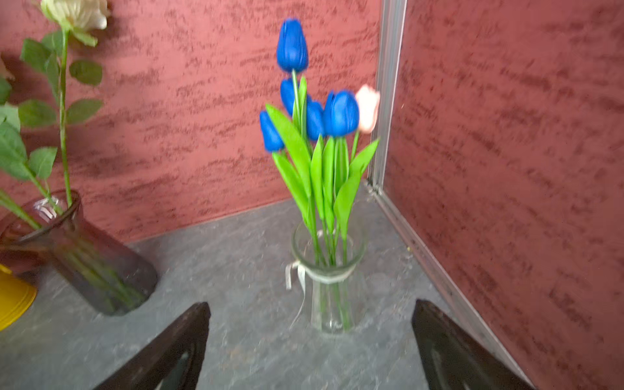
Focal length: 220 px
Tell me how wide the blue tulip located at (291, 45) is. Report lengths in mm. Roughly is fine. Use a full sentence.
=> The breadth of the blue tulip located at (291, 45) is about 29 mm.
What's the 3D distance the stem located at (66, 31) to the blue tulip located at (291, 45) (mm)? Roughly is fine. Use a full sentence.
=> The Euclidean distance from the stem located at (66, 31) to the blue tulip located at (291, 45) measures 311 mm.
Who is nearer to the camera, the stem located at (66, 31) or the blue tulip located at (291, 45)? Use a full sentence.
=> Between the stem located at (66, 31) and the blue tulip located at (291, 45), the one closer to the camera is the blue tulip.
